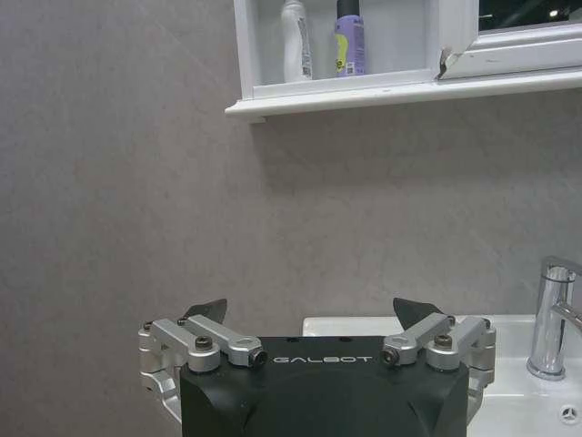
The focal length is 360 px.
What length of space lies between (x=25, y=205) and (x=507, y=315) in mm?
907

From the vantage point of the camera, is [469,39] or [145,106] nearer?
[469,39]

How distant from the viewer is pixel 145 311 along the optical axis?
69.7 centimetres

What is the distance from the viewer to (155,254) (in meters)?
0.670

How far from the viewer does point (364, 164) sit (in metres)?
0.592

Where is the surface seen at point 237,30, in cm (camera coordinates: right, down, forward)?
(-7.7, -26.9, 50.0)

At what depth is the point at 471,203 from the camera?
23.11 inches

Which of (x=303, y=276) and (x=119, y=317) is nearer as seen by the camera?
(x=303, y=276)

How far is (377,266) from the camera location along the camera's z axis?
0.622m

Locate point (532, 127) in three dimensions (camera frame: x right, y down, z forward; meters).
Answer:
(0.376, -0.150, 0.557)

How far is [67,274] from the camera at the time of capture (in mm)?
703

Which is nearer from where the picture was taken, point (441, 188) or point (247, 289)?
point (441, 188)

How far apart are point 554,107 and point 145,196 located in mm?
690

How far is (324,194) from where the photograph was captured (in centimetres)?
60.9

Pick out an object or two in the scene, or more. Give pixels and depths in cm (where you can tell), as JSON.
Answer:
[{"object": "white bottle", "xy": [296, 41], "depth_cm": 51.4}, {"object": "black cap", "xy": [347, 8]}]

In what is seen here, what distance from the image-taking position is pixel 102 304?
706 millimetres

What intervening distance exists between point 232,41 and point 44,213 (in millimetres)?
481

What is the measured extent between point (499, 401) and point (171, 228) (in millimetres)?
592
